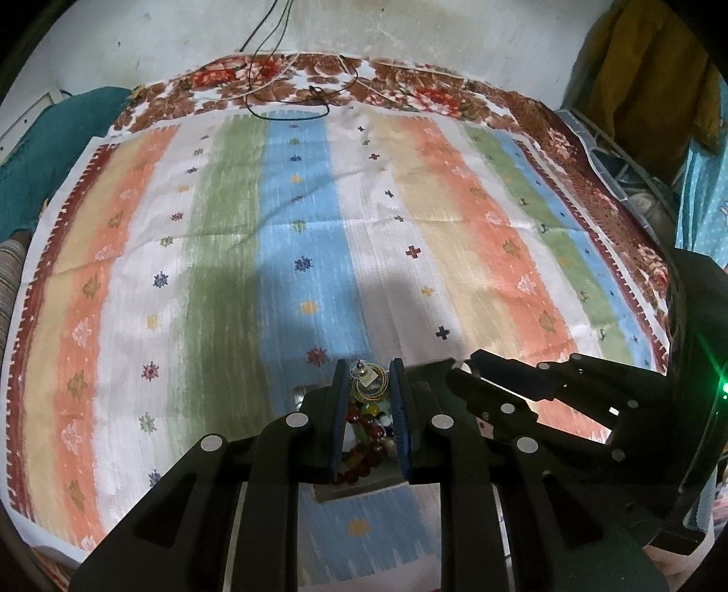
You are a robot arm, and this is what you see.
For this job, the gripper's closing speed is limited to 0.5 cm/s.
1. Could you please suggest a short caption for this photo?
Gripper over a tray of beads
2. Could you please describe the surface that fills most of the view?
It is covered with a cloth in multicoloured stripes, decorated with small motifs.
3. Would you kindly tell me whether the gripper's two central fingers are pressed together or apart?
The two central fingers are apart, with a gap between them.
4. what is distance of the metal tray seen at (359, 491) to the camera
8.2 in
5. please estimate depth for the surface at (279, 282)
12.2 in
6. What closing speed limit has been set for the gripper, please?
The gripper's closing speed is limited to 0.5 cm/s.
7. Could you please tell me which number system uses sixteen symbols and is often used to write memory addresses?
Hexadecimal
